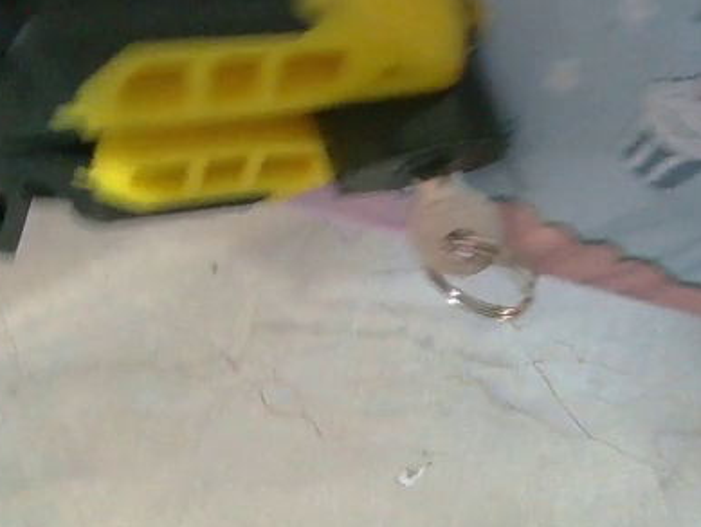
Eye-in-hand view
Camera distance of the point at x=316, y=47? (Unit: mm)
101 mm

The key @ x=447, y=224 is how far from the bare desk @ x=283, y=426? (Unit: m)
0.147 m

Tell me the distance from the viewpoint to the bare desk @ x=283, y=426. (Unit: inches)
9.9 in

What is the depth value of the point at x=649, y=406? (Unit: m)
0.208 m

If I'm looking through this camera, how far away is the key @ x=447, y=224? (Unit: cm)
12.5 cm

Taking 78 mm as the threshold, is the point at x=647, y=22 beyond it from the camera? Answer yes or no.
Yes

